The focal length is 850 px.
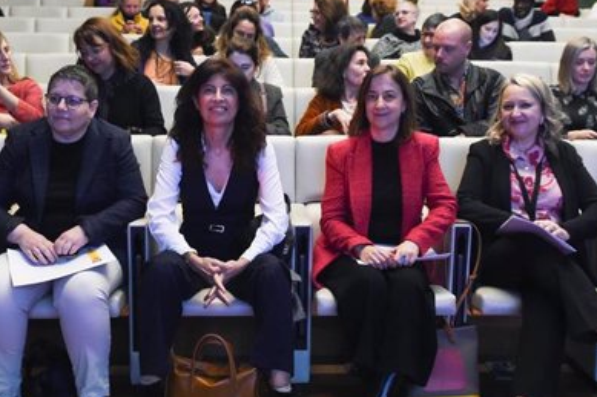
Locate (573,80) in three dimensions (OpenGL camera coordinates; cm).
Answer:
(112, 48, -347)

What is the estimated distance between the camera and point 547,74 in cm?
431

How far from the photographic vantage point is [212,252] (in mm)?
2547

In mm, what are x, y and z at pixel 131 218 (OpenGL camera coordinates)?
(-499, -60, -2545)

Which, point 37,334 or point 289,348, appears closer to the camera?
point 289,348

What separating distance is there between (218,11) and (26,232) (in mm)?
3948

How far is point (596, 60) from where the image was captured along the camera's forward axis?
11.3 ft

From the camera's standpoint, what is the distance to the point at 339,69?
342cm

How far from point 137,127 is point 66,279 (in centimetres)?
119

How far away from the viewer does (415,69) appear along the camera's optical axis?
151 inches

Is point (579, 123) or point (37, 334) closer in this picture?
point (37, 334)

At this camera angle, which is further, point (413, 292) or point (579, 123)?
point (579, 123)

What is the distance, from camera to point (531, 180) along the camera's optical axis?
266 cm

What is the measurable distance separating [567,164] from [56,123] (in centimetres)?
157

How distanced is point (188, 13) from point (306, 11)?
2.70 metres

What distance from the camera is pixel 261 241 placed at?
96.4 inches

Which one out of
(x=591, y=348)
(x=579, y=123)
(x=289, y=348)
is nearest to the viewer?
(x=289, y=348)

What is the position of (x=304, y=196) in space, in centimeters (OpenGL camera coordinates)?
(2, 1, -297)

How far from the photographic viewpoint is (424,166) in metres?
2.62

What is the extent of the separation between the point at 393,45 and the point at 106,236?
262 cm

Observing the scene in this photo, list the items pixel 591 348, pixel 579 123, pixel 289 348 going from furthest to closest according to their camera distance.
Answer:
pixel 579 123, pixel 591 348, pixel 289 348

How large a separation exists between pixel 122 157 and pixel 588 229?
4.65 ft

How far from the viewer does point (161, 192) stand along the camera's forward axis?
252cm
